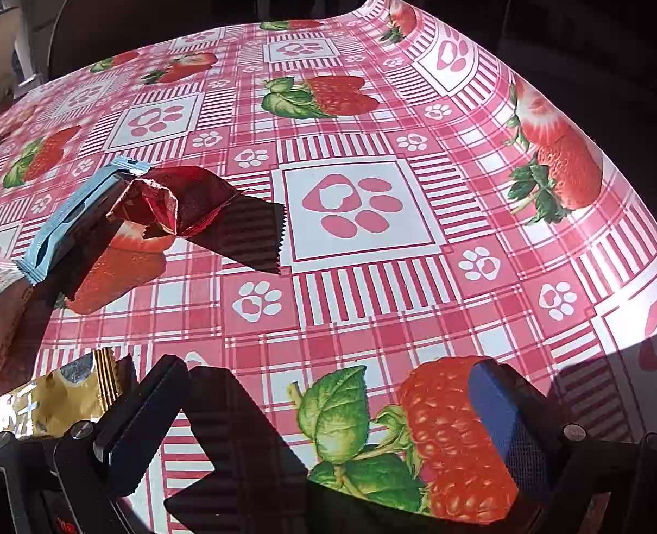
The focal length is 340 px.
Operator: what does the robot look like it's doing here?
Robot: it seems to be picking up or sorting small wrapped packets on a table.
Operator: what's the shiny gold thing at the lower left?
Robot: a small wrapped packet, maybe a sweet
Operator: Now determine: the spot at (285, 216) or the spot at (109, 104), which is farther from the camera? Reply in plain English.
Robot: That's the spot at (109, 104).
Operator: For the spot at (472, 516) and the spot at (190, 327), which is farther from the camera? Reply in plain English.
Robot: I think the spot at (190, 327).
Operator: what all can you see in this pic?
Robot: a few small wrapped packets in red, blue and gold, a pink and white tablecloth with strawberries and paw prints, and the black gripper jaws.
